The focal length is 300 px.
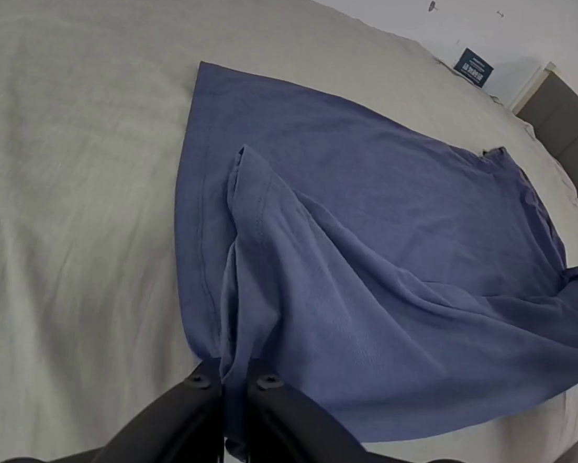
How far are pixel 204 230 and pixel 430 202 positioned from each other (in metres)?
0.229

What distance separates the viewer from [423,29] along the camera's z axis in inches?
34.97

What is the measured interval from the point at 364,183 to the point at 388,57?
50.7 cm

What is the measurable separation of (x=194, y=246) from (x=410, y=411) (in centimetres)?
18.1

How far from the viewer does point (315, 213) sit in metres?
0.206

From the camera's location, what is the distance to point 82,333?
12.3cm

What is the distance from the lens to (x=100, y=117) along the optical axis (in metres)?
0.198

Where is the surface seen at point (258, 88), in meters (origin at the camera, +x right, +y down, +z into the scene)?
(-0.027, -0.144, 0.277)

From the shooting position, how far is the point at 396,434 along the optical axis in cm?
16.3

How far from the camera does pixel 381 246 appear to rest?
8.79 inches

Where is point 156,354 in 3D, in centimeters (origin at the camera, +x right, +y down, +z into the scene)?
(-6.7, 6.5, 13.4)

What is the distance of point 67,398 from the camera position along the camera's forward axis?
10.2cm

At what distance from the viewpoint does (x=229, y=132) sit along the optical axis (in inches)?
9.09

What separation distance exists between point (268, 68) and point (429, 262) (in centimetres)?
27.6

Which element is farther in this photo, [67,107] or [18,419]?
[67,107]

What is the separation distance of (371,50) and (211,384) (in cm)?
68.6

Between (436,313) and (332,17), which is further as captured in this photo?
(332,17)

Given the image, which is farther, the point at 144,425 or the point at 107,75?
the point at 107,75

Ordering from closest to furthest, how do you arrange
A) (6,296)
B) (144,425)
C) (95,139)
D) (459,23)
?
(144,425) < (6,296) < (95,139) < (459,23)

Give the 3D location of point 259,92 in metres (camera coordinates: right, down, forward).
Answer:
(-0.025, -0.138, 0.273)

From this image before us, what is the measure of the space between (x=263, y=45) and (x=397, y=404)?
43.1 centimetres

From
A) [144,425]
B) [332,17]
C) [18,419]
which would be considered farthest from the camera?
[332,17]

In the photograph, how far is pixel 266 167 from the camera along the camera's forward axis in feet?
0.685
